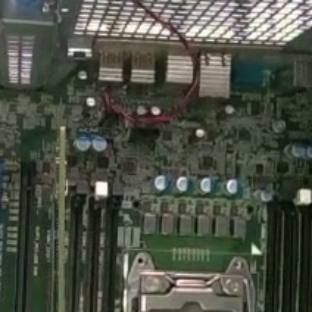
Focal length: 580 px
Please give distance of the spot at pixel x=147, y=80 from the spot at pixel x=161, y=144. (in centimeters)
My estimate is 3.9 centimeters.
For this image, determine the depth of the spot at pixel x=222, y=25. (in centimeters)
Roughly 29.8 centimeters.
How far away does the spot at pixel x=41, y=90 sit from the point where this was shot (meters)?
About 0.338 meters.
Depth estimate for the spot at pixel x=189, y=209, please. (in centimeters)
About 34.7 centimeters.
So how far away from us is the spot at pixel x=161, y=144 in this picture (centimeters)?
The depth is 35.0 centimeters.
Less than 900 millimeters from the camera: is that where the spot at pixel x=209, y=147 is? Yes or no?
Yes.
